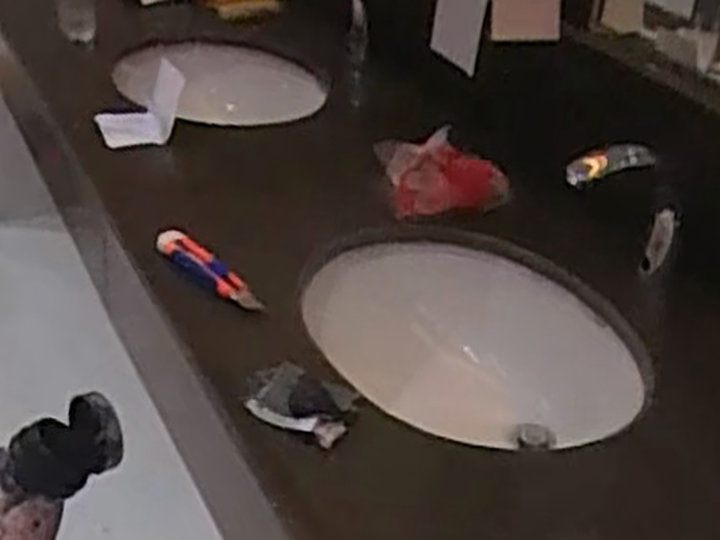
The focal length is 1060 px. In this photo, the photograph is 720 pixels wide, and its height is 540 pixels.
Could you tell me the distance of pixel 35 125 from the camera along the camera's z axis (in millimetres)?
1684

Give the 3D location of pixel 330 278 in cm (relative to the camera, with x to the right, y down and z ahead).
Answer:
(-3.7, 1.1, 135.8)

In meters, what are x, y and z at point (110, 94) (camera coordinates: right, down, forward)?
(-0.362, -0.255, 1.564)

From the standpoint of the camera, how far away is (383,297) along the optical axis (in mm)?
1350

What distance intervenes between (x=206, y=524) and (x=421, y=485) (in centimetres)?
118.9

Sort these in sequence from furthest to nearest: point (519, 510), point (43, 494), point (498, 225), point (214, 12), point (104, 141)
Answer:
1. point (214, 12)
2. point (104, 141)
3. point (498, 225)
4. point (519, 510)
5. point (43, 494)

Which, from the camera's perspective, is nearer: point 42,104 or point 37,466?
point 37,466

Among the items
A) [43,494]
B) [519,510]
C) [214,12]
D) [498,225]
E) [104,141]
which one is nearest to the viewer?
[43,494]

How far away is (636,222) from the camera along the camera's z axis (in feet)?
3.936

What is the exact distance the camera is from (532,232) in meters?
1.282

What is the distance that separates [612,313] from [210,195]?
55.5 centimetres

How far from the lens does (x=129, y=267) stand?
3.948 feet

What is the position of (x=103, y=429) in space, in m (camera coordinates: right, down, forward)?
(-0.098, 0.061, 0.405)

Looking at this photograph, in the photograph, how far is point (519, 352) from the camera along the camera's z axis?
1.300 metres

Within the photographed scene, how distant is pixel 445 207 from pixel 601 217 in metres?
0.195

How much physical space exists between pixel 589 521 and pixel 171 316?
524 millimetres

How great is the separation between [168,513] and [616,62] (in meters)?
1.212

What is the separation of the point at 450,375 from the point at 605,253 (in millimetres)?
257

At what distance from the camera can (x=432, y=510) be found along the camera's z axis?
0.875 m

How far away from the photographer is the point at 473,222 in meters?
1.313

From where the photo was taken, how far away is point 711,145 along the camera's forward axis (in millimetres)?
1114

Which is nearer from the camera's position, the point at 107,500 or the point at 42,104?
the point at 42,104

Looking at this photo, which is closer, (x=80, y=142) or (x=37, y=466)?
(x=37, y=466)
